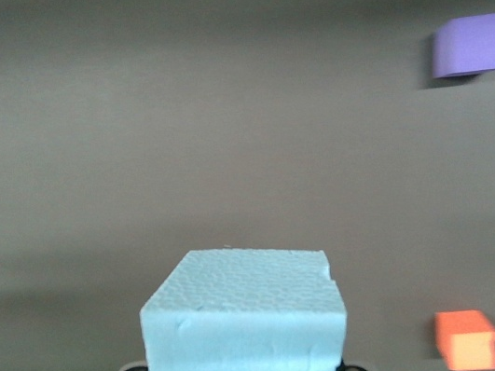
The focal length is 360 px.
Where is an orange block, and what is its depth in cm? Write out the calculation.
Pixel: (466, 338)
Edges: (465, 311), (469, 370)
Apparent span = sqrt((469 - 465)^2 + (370 - 311)^2) = 59 px
Physical span ≈ 8.5 cm
Depth = focal length * physical span / apparent span = 360 * 8.5 / 59 = 51.9 cm
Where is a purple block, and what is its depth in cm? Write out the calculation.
Pixel: (472, 44)
Edges: (468, 17), (476, 74)
Apparent span = sqrt((476 - 468)^2 + (74 - 17)^2) = 58 px
Physical span ≈ 6.4 cm
Depth = focal length * physical span / apparent span = 360 * 6.4 / 58 = 39.7 cm
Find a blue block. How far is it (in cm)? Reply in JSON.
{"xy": [244, 316], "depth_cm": 9.6}
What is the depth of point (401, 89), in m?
0.49
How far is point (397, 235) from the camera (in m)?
0.54
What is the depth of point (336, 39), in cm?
47.9
